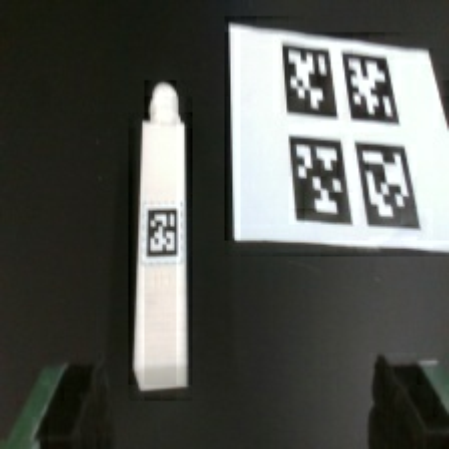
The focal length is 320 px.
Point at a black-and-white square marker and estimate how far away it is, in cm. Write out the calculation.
Location: (319, 189)
Edges: (293, 181), (343, 177)
Apparent span = sqrt((343 - 293)^2 + (181 - 177)^2) = 50 px
Actual span: about 4.5 cm
Depth = focal length * actual span / apparent span = 320 * 4.5 / 50 = 28.8 cm
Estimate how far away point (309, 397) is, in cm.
22.1
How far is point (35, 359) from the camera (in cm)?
20.9
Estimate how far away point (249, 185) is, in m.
0.265
